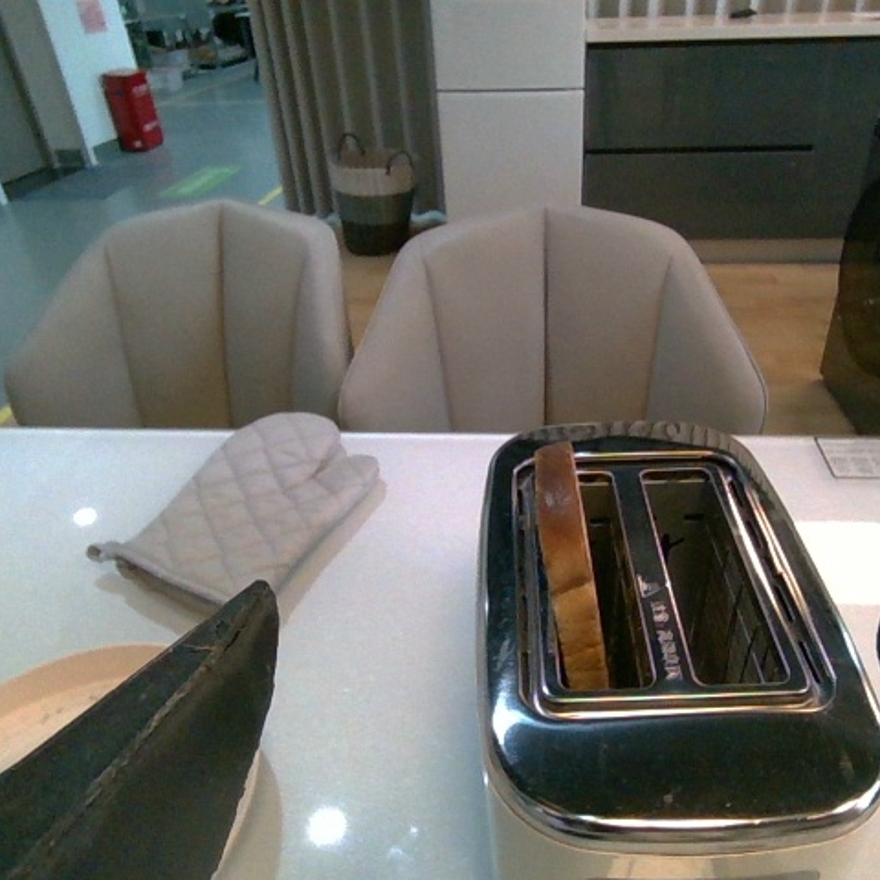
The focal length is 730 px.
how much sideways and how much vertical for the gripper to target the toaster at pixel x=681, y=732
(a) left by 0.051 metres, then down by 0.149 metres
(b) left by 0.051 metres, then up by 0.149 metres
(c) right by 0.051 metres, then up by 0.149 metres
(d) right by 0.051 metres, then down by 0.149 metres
d
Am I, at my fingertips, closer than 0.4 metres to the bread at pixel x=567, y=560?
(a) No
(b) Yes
b
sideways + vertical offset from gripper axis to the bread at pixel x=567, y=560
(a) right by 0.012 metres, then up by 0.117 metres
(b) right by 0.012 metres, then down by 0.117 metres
b
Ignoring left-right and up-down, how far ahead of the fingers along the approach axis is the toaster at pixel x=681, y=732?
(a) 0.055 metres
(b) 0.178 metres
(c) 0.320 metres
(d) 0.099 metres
d
